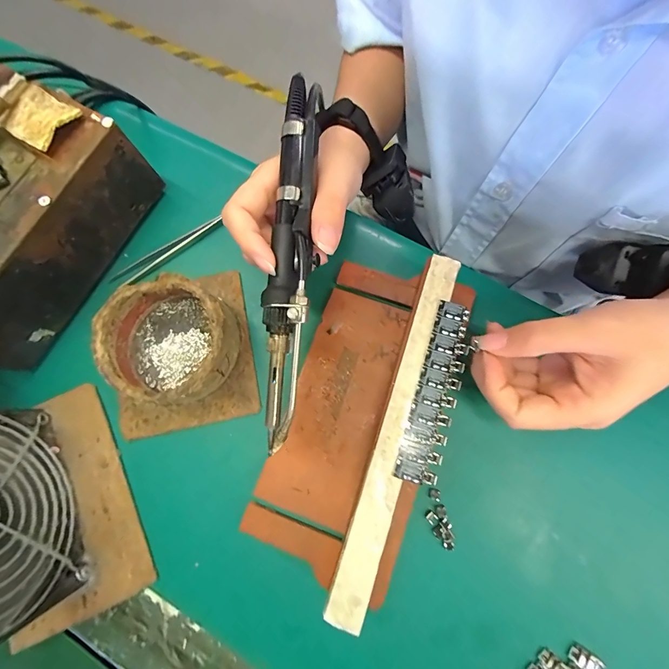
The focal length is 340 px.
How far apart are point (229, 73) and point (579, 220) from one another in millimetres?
1423

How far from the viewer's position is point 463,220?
273 millimetres

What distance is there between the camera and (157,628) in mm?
217

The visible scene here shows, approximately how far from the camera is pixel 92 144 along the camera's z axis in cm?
21.2

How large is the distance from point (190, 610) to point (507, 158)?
0.36m

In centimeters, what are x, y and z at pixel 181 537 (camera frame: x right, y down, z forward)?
(-10.4, 13.9, 22.9)

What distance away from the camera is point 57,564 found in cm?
19.9

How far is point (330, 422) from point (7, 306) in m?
0.22

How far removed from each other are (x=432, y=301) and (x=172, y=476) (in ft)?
0.72

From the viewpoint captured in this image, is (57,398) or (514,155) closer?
(514,155)

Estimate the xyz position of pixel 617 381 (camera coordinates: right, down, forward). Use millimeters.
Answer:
(140, 23, 166)

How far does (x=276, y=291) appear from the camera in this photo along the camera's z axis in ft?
0.60

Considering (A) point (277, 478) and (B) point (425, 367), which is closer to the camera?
(B) point (425, 367)

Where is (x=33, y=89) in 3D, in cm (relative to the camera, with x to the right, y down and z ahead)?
(-19.0, -15.5, 21.2)

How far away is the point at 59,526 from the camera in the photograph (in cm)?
20.9

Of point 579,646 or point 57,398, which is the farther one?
point 57,398

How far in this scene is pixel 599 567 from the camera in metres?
0.21

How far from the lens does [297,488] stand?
22.4cm

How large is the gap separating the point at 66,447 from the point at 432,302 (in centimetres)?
27.3

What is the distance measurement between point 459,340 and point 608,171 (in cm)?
12.3

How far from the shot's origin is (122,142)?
8.91 inches
